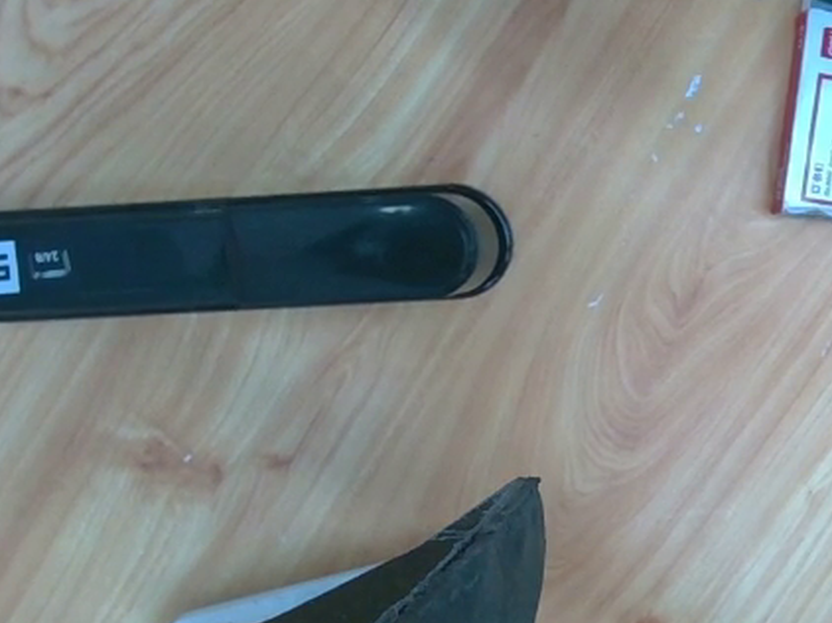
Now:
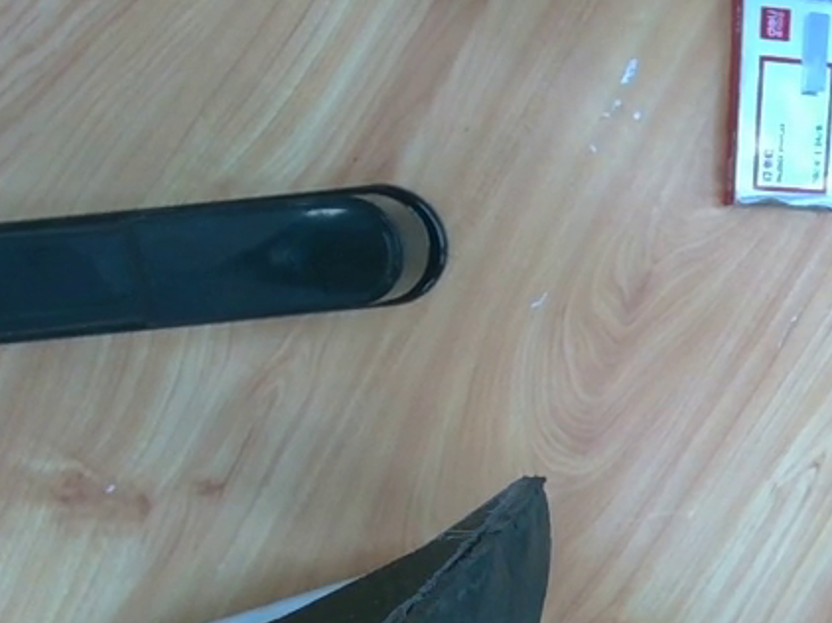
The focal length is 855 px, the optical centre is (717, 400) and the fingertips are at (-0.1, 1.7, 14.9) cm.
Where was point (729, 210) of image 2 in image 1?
[780, 222]
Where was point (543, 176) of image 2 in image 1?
[606, 182]
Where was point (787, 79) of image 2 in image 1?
out of view
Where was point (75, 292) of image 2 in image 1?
[173, 273]
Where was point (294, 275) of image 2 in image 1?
[374, 266]
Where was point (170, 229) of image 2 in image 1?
[263, 218]
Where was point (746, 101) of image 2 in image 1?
[801, 115]
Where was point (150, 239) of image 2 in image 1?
[246, 226]
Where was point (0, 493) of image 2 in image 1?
[88, 457]
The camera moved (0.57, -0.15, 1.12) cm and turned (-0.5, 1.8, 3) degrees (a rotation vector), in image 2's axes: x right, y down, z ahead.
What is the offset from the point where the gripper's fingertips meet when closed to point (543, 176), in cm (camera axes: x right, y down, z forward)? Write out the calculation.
Same point in image 1: (606, 182)
Lens distortion: small
With the camera's turn undone = (606, 182) rotated by (0.5, -1.8, -3) degrees = (567, 180)
Parallax in x = 567 − 543 = 24 px
Pixels from centre = 567 − 717 = -150 px
Depth = (focal length × move right − pixels from centre × move ahead) ÷ parallax = (855 × 0.57 − (-150) × 1.12) ÷ 24 = (487.35 − (-168)) ÷ 24 = 655.35 ÷ 24 = 27.3 cm
Right of the camera = (x − centre x) × depth ÷ focal length = (543 − 717) × 27.3 ÷ 855 = -5.6 cm
Down from the camera = (y − centre y) × depth ÷ focal length = (176 − 400) × 27.3 ÷ 855 = -7.2 cm
Offset = (right, down, depth) − fingertips = (-5.6, -7.2, 27.3) − (-0.1, 1.7, 14.9) = (-5.5, -8.9, 12.4) cm
Between the fingers? no
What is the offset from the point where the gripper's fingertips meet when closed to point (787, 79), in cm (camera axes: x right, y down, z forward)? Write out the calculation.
Same point in image 1: out of view, so can't triangulate
Estimated depth ≈ 27.8 cm
Right of the camera = (x − centre x) × depth ÷ focal length = (787 − 717) × 27.8 ÷ 855 = 2.3 cm
Down from the camera = (y − centre y) × depth ÷ focal length = (79 − 400) × 27.8 ÷ 855 = -10.4 cm
Offset = (right, down, depth) − fingertips = (2.3, -10.4, 27.8) − (-0.1, 1.7, 14.9) = (2.4, -12.1, 12.9) cm
Between the fingers? no
